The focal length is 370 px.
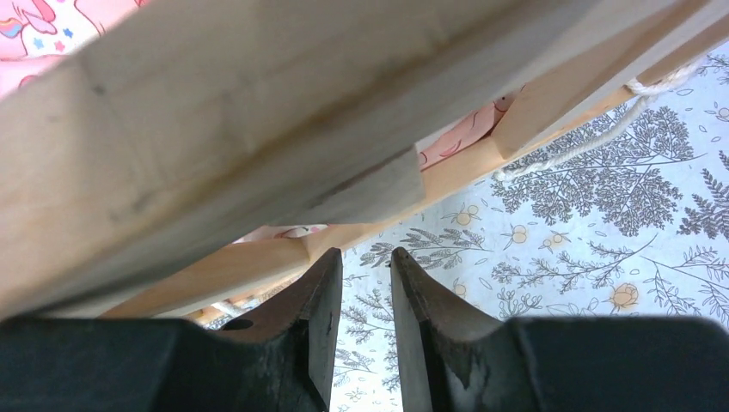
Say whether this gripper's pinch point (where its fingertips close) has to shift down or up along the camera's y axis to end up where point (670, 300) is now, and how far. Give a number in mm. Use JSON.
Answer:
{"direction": "down", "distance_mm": 53}

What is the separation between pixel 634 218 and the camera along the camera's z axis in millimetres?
293

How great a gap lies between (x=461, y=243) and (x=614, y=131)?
150 mm

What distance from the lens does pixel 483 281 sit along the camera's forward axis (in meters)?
0.311

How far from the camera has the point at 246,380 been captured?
0.156 ft

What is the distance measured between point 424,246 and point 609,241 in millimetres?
148

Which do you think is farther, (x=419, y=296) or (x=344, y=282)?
(x=344, y=282)

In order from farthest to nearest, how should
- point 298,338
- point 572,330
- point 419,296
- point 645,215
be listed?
point 645,215 → point 419,296 → point 298,338 → point 572,330

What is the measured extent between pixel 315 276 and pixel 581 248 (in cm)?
26.8

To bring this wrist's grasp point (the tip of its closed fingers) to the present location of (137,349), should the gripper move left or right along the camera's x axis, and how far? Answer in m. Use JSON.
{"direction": "left", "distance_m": 0.019}

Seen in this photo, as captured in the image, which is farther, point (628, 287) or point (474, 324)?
point (628, 287)

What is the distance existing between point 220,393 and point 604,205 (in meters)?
0.331

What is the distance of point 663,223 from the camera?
0.290 metres

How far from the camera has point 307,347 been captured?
0.072 metres

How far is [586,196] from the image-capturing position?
299 millimetres

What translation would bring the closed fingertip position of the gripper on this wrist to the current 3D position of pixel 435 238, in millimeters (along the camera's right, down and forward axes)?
(58, 6, 168)

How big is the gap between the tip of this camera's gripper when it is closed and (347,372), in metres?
0.218

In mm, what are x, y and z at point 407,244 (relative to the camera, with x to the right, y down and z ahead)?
(34, 29, 321)

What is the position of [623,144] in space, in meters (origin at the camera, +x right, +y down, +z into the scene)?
(0.206, -0.053, 0.296)

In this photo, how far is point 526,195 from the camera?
0.307m

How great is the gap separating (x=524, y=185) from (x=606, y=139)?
74 millimetres

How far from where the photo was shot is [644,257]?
29.2cm

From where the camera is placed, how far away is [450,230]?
316 mm

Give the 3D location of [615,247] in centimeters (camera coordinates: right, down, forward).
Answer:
(19.8, 3.0, 29.5)

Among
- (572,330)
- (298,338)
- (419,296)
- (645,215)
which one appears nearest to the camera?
(572,330)

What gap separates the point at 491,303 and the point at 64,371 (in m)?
0.313
